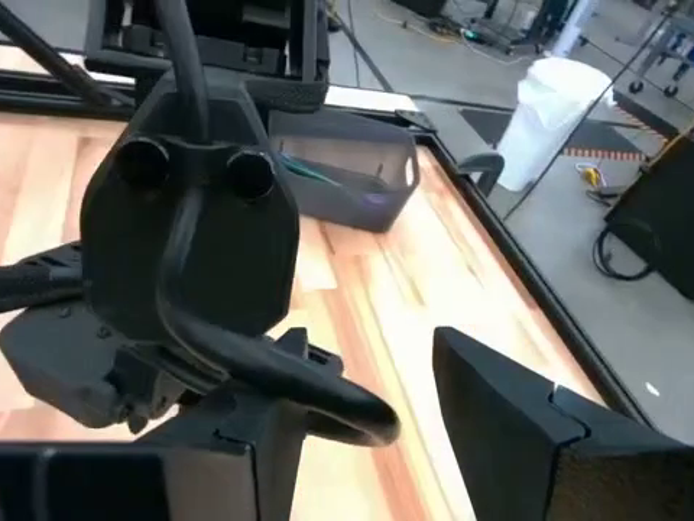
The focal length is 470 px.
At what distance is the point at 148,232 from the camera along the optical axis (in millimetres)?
121

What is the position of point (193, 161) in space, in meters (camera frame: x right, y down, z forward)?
(-0.039, -0.025, 0.116)

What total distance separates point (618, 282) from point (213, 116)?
2469 millimetres

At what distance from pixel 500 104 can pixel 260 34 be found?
3.596m

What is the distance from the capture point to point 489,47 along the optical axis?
4382 millimetres

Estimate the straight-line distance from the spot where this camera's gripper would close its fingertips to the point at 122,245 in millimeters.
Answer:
71

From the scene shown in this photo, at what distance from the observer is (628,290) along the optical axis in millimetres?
2188

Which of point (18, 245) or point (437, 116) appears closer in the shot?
point (18, 245)

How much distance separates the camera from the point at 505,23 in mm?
4712

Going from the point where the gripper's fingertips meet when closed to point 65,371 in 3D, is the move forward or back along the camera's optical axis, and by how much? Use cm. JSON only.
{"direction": "forward", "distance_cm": 5.3}

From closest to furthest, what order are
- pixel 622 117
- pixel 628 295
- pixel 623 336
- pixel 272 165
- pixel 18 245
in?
pixel 272 165 → pixel 18 245 → pixel 623 336 → pixel 628 295 → pixel 622 117

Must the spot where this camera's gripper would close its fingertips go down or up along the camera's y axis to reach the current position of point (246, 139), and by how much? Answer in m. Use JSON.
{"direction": "up", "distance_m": 0.050}

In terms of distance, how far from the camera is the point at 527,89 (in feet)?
7.486

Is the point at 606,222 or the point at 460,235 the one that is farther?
the point at 606,222

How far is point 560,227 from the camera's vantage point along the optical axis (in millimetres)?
2430

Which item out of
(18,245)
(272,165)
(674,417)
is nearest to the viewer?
(272,165)

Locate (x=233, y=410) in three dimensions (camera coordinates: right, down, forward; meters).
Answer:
(-0.016, 0.021, 0.065)

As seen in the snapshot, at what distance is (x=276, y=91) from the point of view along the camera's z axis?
6.58 inches

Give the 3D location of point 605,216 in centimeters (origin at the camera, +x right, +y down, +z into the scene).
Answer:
(142.8, -24.4, 263.7)

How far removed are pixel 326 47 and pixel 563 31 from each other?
5.162 m

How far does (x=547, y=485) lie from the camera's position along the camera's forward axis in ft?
0.208

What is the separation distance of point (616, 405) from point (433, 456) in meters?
0.224

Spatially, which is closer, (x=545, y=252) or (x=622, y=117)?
(x=545, y=252)

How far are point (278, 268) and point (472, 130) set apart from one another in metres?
3.034

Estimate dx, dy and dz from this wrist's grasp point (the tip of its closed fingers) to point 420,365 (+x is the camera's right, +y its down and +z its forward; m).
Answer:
(0.064, 0.084, 0.356)

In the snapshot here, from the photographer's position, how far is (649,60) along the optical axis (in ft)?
14.138

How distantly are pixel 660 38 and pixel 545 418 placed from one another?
5.259m
